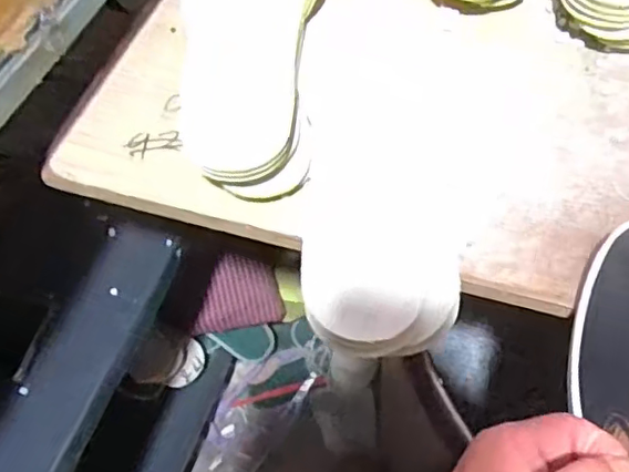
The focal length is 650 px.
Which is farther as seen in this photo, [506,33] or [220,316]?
[220,316]

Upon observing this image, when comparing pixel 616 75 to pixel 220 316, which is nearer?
pixel 616 75

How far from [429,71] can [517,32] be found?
0.078m

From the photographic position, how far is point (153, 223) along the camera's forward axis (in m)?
0.609

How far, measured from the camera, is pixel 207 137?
1.282ft

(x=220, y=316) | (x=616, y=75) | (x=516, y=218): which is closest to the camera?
(x=516, y=218)

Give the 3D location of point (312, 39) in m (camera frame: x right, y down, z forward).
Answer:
(-0.001, -0.134, 0.437)

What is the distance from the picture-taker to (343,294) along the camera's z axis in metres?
0.331

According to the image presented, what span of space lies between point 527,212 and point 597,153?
67 mm

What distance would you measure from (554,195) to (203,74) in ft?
0.761

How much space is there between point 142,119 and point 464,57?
22.9cm

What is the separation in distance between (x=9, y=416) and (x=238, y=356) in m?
0.398

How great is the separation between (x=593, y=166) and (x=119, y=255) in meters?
0.419

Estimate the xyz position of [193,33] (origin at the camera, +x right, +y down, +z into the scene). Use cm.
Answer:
(-7.9, -13.2, 42.3)

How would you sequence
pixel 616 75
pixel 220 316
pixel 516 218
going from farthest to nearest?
pixel 220 316 → pixel 616 75 → pixel 516 218

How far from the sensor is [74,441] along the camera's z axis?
1.813 feet

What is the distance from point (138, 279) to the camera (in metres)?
0.602

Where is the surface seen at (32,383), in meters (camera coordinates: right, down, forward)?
(-0.230, 0.120, 0.564)

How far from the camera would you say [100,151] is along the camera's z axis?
424mm

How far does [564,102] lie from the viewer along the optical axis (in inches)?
16.86

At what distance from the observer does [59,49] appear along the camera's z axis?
1.248 ft

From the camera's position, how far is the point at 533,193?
397mm
